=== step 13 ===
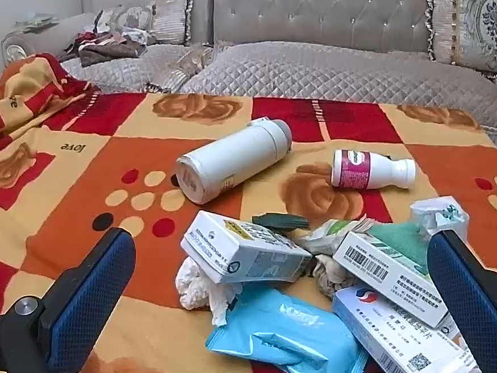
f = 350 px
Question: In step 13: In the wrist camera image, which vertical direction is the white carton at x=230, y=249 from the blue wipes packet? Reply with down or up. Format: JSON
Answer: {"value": "up"}

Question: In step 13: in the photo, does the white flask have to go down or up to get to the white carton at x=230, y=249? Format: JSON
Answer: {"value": "down"}

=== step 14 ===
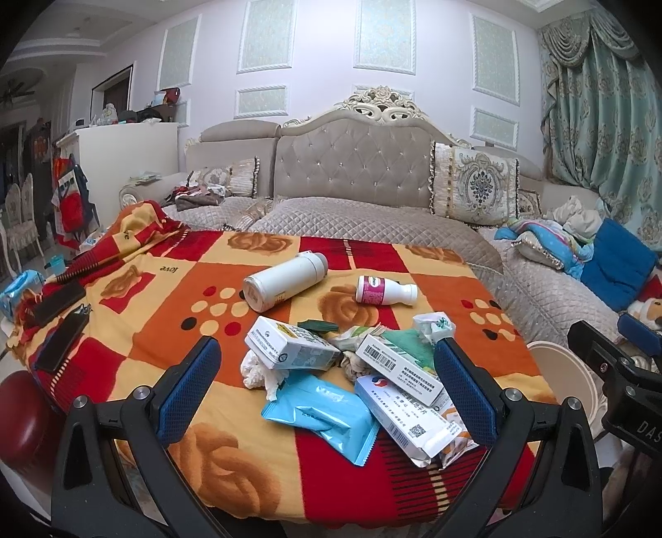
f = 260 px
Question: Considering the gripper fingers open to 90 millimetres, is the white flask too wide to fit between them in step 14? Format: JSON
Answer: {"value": false}

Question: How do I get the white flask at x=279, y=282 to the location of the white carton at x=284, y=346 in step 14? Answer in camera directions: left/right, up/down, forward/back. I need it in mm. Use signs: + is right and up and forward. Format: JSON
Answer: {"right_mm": 40, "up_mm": -50, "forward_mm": -194}

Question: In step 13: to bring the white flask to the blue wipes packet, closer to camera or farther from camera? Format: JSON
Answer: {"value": "closer"}

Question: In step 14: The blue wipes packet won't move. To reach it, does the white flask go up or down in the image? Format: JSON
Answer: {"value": "down"}

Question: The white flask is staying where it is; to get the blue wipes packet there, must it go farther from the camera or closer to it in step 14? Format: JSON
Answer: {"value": "farther"}

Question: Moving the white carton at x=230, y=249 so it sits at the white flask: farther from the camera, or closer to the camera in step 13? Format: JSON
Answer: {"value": "farther"}

